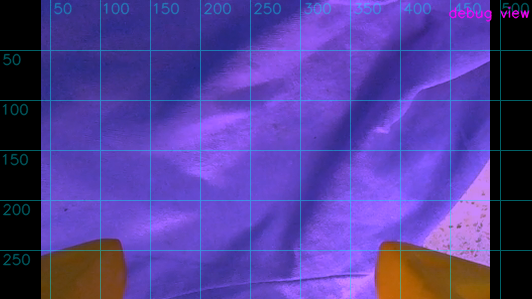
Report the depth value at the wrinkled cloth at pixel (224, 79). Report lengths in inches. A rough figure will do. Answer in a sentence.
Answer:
The wrinkled cloth at pixel (224, 79) sits 6 inches from the camera.
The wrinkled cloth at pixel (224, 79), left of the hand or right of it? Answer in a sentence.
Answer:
The wrinkled cloth at pixel (224, 79) is positioned to the gripper's left.
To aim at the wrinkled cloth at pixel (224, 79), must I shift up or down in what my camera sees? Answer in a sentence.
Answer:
In the camera picture, the vertical way to aim at the wrinkled cloth at pixel (224, 79) is up.
